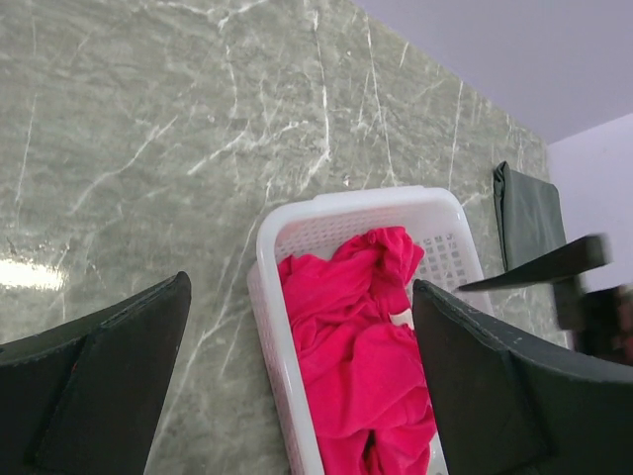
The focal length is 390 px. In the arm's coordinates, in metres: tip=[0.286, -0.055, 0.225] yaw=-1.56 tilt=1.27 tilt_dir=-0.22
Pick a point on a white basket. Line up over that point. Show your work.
White basket: pixel (315, 227)
Where the gripper would land: (152, 325)
Gap right in the picture ≈ 0.102 m
Gap up in the picture ≈ 0.084 m
Picture right, in the arm's axes = (cos(yaw), sin(yaw)) = (cos(-1.56), sin(-1.56)) = (0.011, -1.000)
Picture up, in the arm's axes = (-sin(yaw), cos(yaw)) = (1.000, 0.011)
Move = gap right * picture right + gap up * picture up = 0.102 * (0.011, -1.000) + 0.084 * (1.000, 0.011) = (0.085, -0.101) m
Target = tip + move = (0.286, -0.055) + (0.085, -0.101) = (0.371, -0.156) m
Distance to move = sqrt(0.085^2 + (-0.101)^2) = 0.132 m
Lined up to begin with (within 0.02 m)? 0.132 >= 0.02, so no
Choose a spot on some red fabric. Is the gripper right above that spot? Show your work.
Red fabric: pixel (359, 360)
Where the gripper would land: (152, 325)
Gap right in the picture ≈ 0.177 m
Gap up in the picture ≈ -0.023 m
Picture right, in the arm's axes = (cos(yaw), sin(yaw)) = (cos(-1.56), sin(-1.56)) = (0.011, -1.000)
Picture up, in the arm's axes = (-sin(yaw), cos(yaw)) = (1.000, 0.011)
Move = gap right * picture right + gap up * picture up = 0.177 * (0.011, -1.000) + (-0.023) * (1.000, 0.011) = (-0.021, -0.177) m
Target = tip + move = (0.286, -0.055) + (-0.021, -0.177) = (0.265, -0.232) m
Distance to move = sqrt((-0.021)^2 + (-0.177)^2) = 0.178 m
Lined up (within 0.02 m)? 0.178 >= 0.02, so no
